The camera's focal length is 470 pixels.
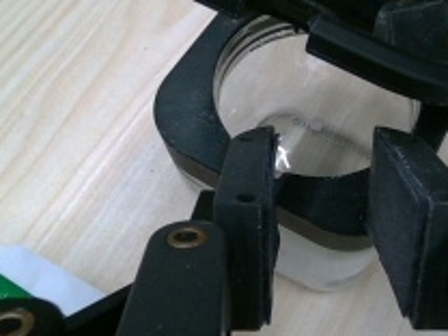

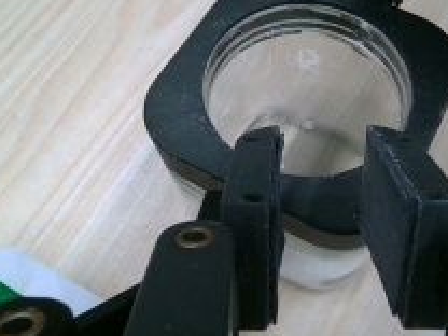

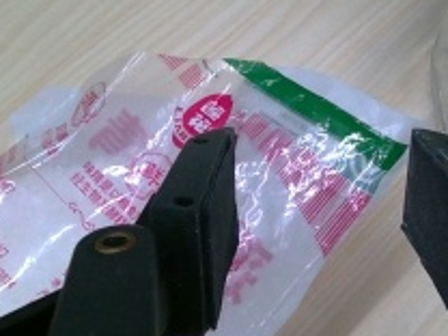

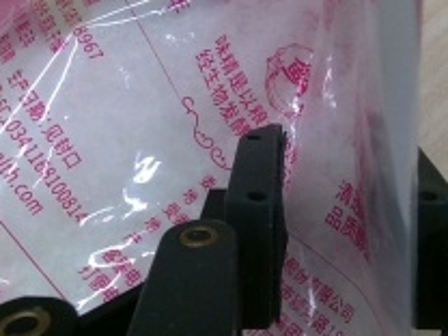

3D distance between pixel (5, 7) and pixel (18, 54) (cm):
2.1
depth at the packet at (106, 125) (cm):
13.1
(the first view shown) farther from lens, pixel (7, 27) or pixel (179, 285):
pixel (7, 27)
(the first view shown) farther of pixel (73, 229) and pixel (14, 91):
pixel (14, 91)
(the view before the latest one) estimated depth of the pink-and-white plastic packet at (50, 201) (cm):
18.7
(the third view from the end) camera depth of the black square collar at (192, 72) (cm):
13.1
